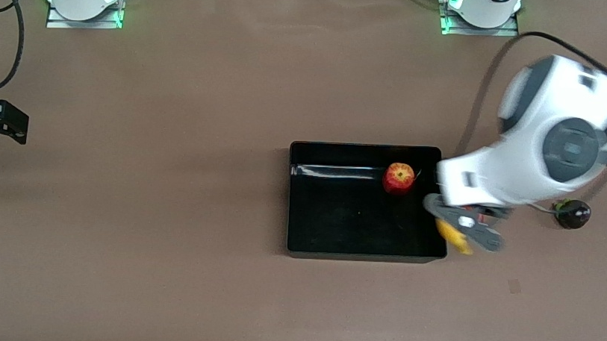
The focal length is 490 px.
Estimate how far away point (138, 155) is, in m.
1.144
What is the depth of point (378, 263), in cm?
106.1
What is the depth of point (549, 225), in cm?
108.6
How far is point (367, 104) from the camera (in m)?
1.186
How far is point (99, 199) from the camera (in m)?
1.106
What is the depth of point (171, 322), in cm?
102.1
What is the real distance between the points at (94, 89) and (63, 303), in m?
0.518
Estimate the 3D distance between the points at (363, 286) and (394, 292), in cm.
6.8
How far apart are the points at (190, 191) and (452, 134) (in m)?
0.631
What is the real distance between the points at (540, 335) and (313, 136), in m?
0.648
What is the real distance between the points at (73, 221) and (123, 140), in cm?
22.1
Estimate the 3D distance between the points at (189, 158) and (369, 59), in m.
0.512
